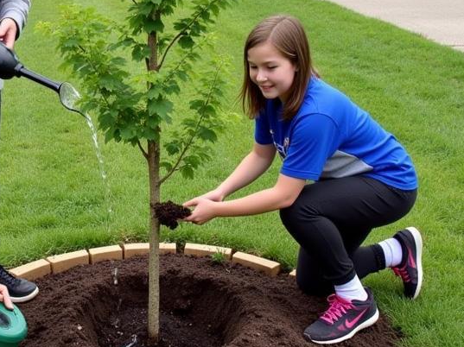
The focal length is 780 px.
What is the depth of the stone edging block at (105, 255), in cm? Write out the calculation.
Endpoints: (88, 256), (122, 252)
Real span ~ 17.2 cm
Span in pixels = sqrt((122 - 88)**2 + (256 - 252)**2) = 34 px
Depth = focal length * real span / span in pixels = 780 * 17.2 / 34 = 394.6 cm
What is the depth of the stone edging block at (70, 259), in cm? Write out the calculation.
Endpoints: (50, 266), (88, 254)
Real span ~ 19.5 cm
Span in pixels = sqrt((88 - 50)**2 + (266 - 254)**2) = 40 px
Depth = focal length * real span / span in pixels = 780 * 19.5 / 40 = 380.2 cm
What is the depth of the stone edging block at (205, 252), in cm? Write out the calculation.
Endpoints: (183, 248), (232, 254)
Real span ~ 24.3 cm
Span in pixels = sqrt((232 - 183)**2 + (254 - 248)**2) = 49 px
Depth = focal length * real span / span in pixels = 780 * 24.3 / 49 = 386.8 cm
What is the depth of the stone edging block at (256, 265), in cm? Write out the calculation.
Endpoints: (232, 256), (280, 270)
Real span ~ 24.6 cm
Span in pixels = sqrt((280 - 232)**2 + (270 - 256)**2) = 50 px
Depth = focal length * real span / span in pixels = 780 * 24.6 / 50 = 383.8 cm
